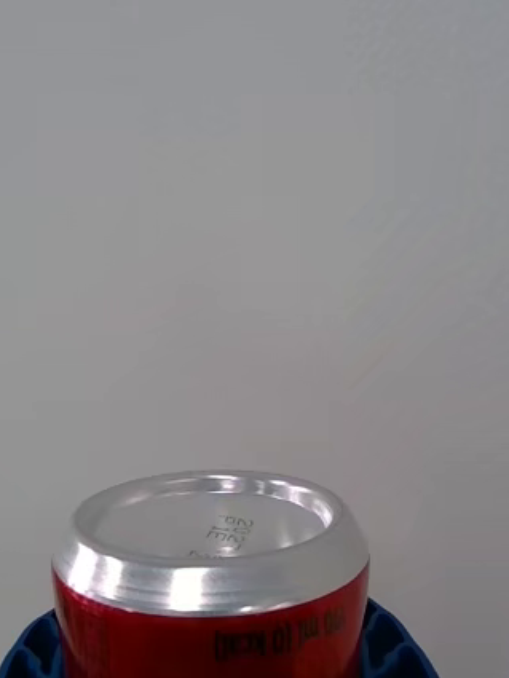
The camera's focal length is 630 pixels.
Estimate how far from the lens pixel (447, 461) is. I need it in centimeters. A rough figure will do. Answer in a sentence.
Seen from the camera, pixel (447, 461) lies at a depth of 18 centimeters.
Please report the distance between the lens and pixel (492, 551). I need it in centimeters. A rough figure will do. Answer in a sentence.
The z-distance from the camera to pixel (492, 551) is 19 centimeters.
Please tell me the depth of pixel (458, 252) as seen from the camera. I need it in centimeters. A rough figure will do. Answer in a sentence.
The camera is separated from pixel (458, 252) by 17 centimeters.
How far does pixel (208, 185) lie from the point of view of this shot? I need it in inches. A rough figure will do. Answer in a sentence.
From the viewpoint of this photo, pixel (208, 185) is 8 inches away.
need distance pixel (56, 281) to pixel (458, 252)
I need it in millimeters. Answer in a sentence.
The straight-line distance between pixel (56, 281) and pixel (458, 252) is 136 millimeters.
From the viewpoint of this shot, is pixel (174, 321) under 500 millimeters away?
Yes.
